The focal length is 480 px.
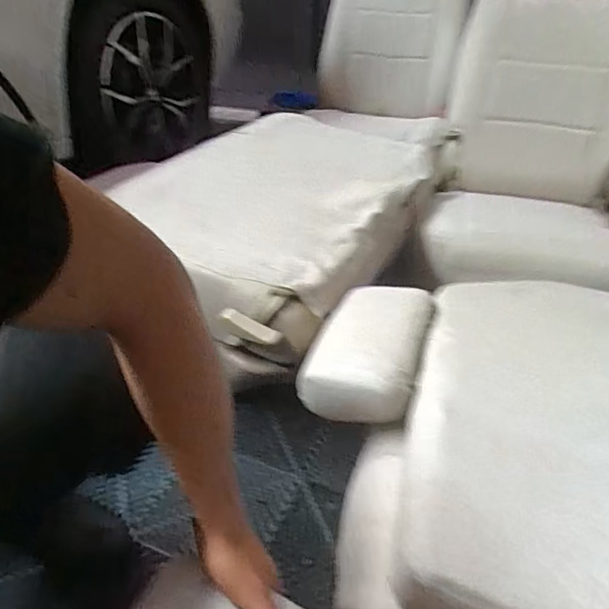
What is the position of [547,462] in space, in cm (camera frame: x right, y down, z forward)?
(26.7, 17.3, 52.9)

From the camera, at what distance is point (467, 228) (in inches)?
41.86

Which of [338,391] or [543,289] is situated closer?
[338,391]

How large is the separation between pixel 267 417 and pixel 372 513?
341 millimetres

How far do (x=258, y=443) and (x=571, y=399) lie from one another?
50.5 centimetres

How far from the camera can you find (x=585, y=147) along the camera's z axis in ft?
4.19

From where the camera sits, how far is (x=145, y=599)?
453 millimetres

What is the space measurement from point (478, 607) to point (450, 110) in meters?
1.58

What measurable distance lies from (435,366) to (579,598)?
11.87 inches

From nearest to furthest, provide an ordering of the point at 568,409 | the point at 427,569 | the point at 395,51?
the point at 427,569, the point at 568,409, the point at 395,51

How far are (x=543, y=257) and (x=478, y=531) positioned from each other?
0.72 meters

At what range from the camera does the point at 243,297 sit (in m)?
0.78

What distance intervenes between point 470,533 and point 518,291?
461mm

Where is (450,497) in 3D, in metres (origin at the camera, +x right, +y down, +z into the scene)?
(0.151, 0.199, 0.497)

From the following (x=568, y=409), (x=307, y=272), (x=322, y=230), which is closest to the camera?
(x=568, y=409)

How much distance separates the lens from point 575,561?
45.0 cm

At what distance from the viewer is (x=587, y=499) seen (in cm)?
50.0

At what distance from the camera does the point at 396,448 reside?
651 mm

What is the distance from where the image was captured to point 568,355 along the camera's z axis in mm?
674

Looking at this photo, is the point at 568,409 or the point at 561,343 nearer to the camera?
the point at 568,409

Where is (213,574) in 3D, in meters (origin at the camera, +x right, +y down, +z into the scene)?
(-0.082, 0.242, 0.432)

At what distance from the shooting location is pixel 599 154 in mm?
1279
